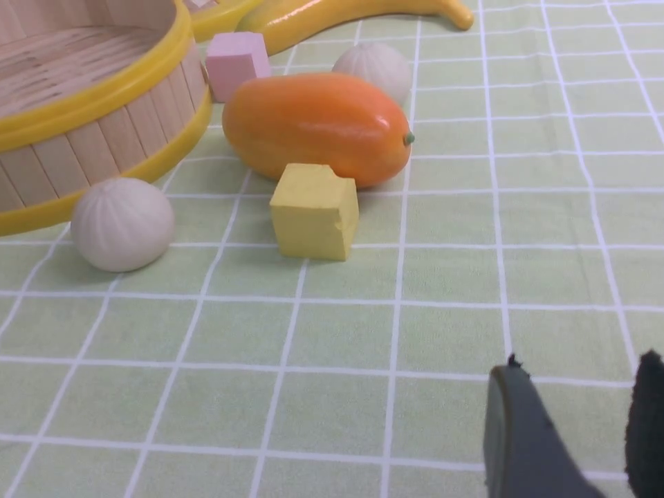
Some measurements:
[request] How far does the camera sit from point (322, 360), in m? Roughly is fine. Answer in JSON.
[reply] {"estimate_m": 0.28}
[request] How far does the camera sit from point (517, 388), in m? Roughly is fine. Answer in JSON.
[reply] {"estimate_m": 0.10}
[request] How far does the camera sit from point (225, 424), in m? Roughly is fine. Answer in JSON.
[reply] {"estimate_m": 0.26}
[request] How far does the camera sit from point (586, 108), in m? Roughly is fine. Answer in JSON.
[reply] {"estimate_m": 0.39}
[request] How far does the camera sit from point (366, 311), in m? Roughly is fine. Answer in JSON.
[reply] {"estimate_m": 0.29}
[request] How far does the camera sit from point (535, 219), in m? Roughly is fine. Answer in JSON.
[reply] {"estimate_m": 0.32}
